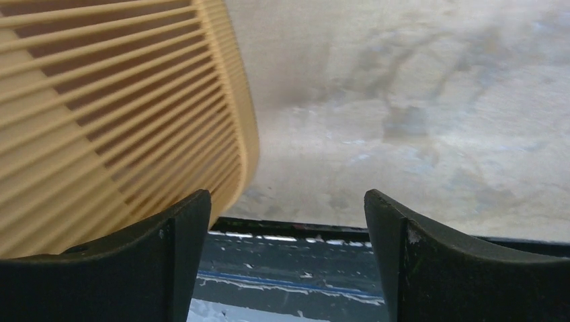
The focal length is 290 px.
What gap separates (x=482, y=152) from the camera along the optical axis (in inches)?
6.52

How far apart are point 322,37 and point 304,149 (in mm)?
72

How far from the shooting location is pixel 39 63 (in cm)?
8.8

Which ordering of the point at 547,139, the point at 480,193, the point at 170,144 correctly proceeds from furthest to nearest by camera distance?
the point at 480,193 → the point at 547,139 → the point at 170,144

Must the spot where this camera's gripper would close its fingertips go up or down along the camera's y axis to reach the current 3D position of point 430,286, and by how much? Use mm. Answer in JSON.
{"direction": "down", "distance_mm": 19}

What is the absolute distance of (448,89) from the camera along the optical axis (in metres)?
0.152

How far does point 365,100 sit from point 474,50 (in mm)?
57

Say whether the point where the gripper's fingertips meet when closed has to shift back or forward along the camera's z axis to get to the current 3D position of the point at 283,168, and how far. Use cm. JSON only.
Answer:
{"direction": "forward", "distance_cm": 5.9}

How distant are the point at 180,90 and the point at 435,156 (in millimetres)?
148

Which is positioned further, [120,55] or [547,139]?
[547,139]

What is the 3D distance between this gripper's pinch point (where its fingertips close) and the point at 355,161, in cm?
6.3

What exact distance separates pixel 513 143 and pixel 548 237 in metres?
0.077

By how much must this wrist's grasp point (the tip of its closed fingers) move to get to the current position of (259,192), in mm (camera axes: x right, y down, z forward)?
(-23, 6, 78)

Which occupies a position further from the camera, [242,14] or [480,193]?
[480,193]

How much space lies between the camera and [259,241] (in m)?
0.257

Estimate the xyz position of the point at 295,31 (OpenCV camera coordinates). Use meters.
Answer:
(0.003, -0.072, 0.156)

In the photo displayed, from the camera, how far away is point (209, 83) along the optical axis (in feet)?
0.503

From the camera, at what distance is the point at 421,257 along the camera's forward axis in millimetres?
87

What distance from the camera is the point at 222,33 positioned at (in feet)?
0.518

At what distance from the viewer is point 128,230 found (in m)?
0.093

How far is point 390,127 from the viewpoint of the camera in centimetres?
17.2

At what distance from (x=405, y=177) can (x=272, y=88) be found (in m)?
0.102

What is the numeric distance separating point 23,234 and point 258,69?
132 millimetres

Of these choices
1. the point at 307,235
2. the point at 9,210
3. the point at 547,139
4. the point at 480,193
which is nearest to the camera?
the point at 9,210

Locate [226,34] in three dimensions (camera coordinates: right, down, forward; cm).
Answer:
(-3.5, -7.3, 16.0)

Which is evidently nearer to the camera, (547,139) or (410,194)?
(547,139)

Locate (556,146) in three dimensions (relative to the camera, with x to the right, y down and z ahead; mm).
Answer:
(143, -10, 154)
